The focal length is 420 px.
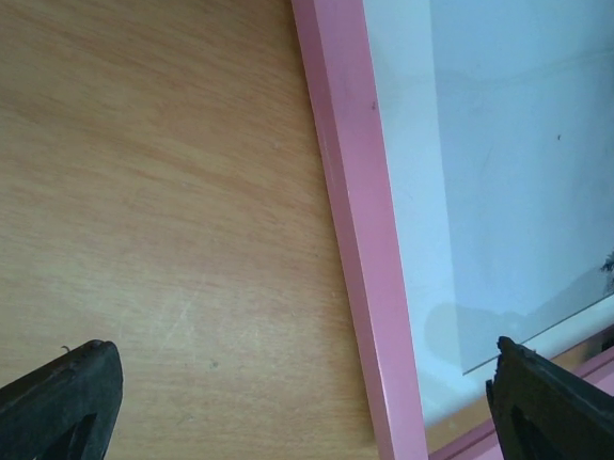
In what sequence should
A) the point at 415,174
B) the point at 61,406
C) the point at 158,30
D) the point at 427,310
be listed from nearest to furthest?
the point at 61,406
the point at 158,30
the point at 415,174
the point at 427,310

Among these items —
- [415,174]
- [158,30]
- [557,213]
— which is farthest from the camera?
[557,213]

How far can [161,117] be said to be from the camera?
164 millimetres

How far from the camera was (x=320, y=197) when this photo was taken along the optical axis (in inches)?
8.02

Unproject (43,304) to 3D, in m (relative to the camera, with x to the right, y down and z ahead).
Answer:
(-0.105, 0.030, 0.165)

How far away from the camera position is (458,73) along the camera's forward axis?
8.45 inches

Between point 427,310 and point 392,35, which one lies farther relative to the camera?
point 427,310

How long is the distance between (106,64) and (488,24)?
0.185m

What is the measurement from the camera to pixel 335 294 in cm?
22.4

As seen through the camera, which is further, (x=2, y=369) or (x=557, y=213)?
(x=557, y=213)

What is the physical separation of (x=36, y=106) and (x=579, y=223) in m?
0.323

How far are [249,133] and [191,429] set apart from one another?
0.489 ft

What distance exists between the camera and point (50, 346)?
0.171 metres

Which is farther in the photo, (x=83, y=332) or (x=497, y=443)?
(x=497, y=443)

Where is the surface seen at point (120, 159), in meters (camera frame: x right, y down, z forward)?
(-0.073, -0.028, 0.162)

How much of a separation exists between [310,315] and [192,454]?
9.3 cm

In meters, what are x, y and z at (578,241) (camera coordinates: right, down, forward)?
(0.192, 0.008, 0.296)

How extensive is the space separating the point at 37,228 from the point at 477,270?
0.236 meters

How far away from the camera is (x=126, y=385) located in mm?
190

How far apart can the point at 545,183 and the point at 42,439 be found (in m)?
0.284

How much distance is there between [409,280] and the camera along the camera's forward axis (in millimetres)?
242

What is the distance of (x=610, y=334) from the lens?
0.347 m

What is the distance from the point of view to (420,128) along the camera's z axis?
21.5 cm
